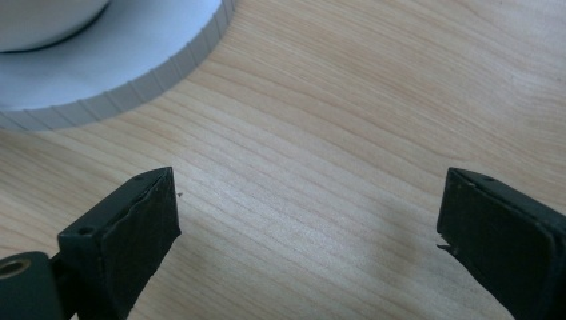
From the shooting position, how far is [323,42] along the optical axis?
0.146 metres

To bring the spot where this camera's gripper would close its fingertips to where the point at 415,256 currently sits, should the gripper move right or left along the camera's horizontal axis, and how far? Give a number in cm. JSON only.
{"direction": "right", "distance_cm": 4.1}

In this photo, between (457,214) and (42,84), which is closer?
(457,214)

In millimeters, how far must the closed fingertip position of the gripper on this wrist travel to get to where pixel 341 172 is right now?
17

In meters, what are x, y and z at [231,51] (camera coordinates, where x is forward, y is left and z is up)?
(0.143, 0.025, 0.053)

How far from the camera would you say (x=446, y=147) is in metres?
0.126

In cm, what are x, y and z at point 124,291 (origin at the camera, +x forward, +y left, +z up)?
(6.2, 3.4, -2.8)

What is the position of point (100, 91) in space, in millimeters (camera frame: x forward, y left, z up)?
(115, 73, 27)

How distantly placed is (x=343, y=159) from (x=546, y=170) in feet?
0.286

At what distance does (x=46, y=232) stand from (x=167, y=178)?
0.066 meters

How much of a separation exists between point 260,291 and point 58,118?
10.7cm

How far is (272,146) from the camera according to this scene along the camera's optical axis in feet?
0.407

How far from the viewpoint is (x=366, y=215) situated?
11.4 centimetres

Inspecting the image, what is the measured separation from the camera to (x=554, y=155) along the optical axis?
126 millimetres

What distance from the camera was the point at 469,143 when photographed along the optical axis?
0.417 feet

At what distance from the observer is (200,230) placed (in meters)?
0.110

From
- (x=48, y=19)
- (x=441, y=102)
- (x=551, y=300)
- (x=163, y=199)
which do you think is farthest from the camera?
(x=441, y=102)

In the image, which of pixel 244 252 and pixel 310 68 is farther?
pixel 310 68

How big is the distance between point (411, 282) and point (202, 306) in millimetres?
75

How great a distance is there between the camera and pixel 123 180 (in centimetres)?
11.6

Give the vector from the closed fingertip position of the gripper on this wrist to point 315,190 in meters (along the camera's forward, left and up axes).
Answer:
(0.005, -0.005, -0.006)

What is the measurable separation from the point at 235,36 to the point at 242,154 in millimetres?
65

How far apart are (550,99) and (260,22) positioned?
146 mm

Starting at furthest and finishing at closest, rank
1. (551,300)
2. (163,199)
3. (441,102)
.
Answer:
(441,102)
(163,199)
(551,300)

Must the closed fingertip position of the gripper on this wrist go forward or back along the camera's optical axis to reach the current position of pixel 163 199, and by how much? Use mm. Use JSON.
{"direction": "back", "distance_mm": 32}

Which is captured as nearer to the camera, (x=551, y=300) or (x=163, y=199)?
(x=551, y=300)

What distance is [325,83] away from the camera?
0.449ft
